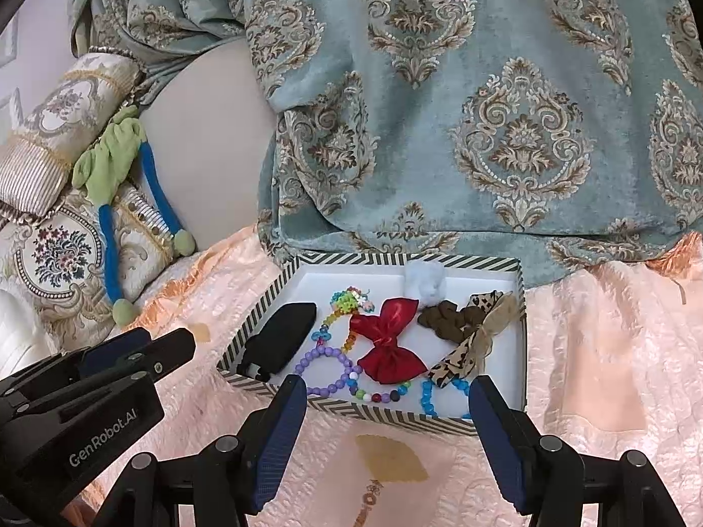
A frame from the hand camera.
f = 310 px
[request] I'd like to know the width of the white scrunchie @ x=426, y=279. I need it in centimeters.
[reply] Something like 5.1 centimeters.
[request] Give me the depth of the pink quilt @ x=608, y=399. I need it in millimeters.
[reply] Maybe 237 millimeters.
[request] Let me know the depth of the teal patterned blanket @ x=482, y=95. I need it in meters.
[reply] Somewhere near 0.368 meters.
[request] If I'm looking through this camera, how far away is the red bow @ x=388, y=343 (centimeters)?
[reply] I'd estimate 31.9 centimeters.
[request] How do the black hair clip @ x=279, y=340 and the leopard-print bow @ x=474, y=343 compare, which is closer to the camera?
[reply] The leopard-print bow is closest.
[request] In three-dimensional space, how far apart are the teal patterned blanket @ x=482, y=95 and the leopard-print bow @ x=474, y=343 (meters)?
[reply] roughly 0.356 meters
